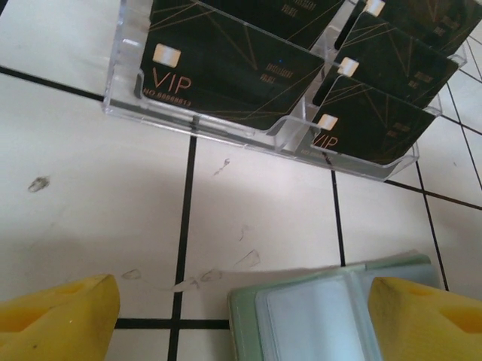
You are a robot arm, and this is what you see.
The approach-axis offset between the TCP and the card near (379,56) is 11.5 centimetres.
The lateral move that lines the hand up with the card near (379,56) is 7.8 centimetres to the right.
